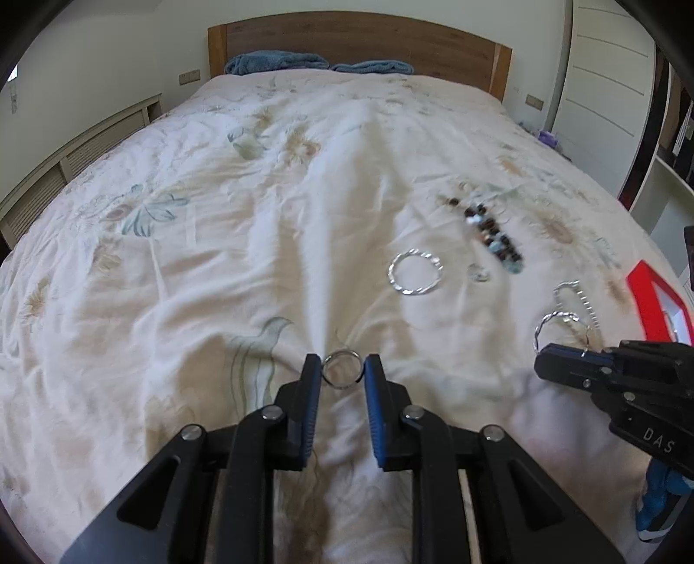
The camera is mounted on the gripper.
Which is nearer to the camera, would you say: the bed at (174, 269) or point (383, 154)?
the bed at (174, 269)

point (205, 391) further from lens than point (172, 162)
no

Point (200, 116) is how far from the camera? Report lengths in millimeters. A rough figure will do.
~558 mm

The bed at (174, 269) and point (383, 154): distance? Report lengths in millimeters. A rough figure will do.
~275 mm

